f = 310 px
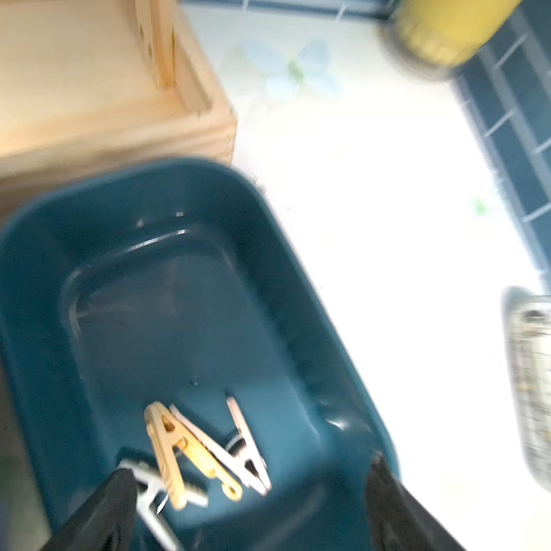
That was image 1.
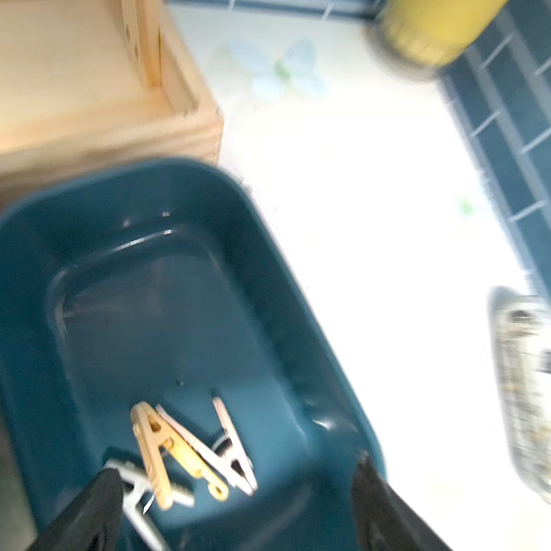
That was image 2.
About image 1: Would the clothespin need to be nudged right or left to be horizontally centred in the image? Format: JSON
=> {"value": "right"}
